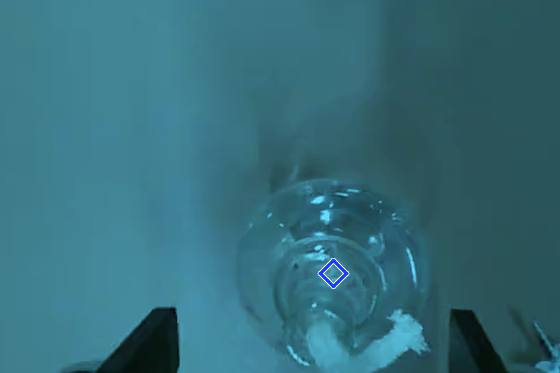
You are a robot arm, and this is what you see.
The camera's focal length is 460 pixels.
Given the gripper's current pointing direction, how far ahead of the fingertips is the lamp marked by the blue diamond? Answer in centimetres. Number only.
3.0
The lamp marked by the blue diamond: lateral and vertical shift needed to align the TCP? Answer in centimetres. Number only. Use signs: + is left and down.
[-0.5, -0.5]
